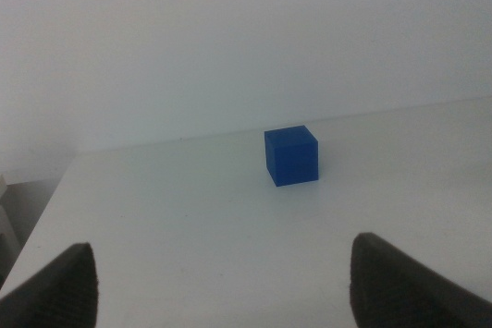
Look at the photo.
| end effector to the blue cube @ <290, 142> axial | 34.6 centimetres. |
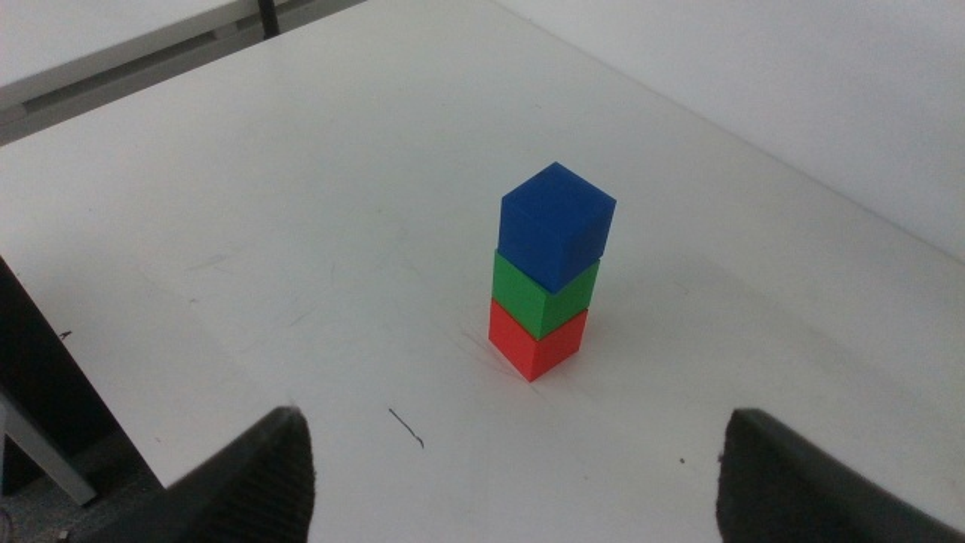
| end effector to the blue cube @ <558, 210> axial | 29.9 centimetres. |
